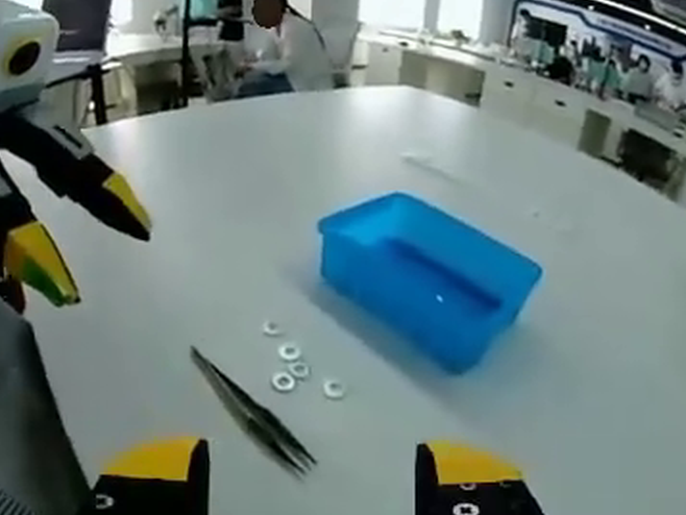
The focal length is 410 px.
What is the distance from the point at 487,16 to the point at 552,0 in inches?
42.28

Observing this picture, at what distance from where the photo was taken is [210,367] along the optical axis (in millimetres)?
259

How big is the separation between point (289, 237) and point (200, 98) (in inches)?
86.80

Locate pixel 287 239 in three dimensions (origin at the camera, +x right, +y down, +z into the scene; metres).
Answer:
(-0.056, -0.018, 0.404)

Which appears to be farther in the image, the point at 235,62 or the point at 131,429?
the point at 235,62

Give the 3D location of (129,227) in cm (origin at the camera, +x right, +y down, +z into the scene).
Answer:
(-13.2, -1.9, 22.9)

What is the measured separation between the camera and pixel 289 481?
0.661 ft

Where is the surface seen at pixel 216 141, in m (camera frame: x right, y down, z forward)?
(-0.203, -0.189, 0.617)

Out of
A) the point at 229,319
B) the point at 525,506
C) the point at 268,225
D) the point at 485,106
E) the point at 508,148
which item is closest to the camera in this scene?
the point at 525,506

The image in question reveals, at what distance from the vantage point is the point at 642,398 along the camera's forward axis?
271mm

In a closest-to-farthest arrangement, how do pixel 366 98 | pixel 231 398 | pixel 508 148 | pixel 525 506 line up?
1. pixel 525 506
2. pixel 231 398
3. pixel 508 148
4. pixel 366 98

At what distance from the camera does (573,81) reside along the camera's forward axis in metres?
3.877

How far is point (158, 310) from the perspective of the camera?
11.66 inches

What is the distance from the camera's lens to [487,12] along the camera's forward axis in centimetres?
497.0

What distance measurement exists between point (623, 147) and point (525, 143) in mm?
2725

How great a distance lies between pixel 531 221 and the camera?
0.517m

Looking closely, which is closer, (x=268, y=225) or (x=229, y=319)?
(x=229, y=319)

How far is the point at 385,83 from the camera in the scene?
309.2cm

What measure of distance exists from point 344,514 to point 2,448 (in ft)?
0.665

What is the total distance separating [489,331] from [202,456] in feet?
0.681

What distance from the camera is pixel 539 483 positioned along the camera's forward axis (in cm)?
21.0

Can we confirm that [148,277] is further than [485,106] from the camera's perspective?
No

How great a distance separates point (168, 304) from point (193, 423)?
0.379 feet
